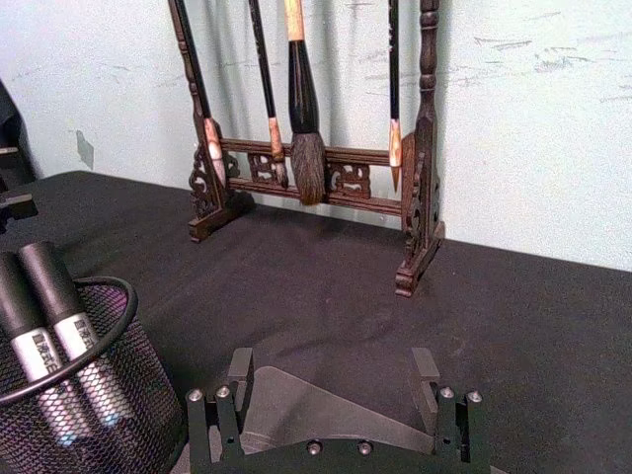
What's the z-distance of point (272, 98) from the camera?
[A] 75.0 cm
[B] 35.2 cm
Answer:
B
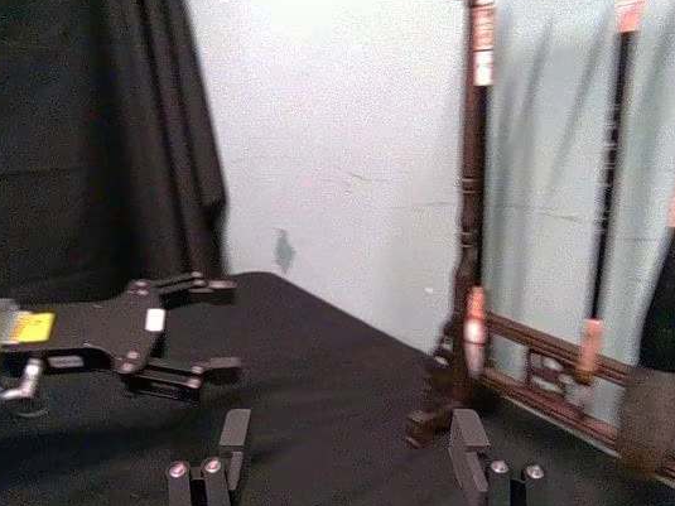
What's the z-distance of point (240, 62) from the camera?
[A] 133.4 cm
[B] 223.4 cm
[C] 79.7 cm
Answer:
C
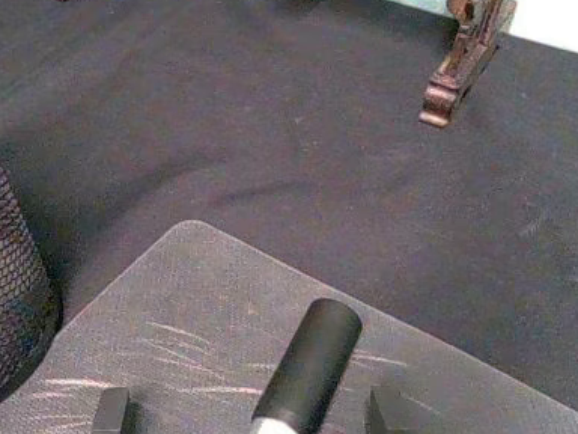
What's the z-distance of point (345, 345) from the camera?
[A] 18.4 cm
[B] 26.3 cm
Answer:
A
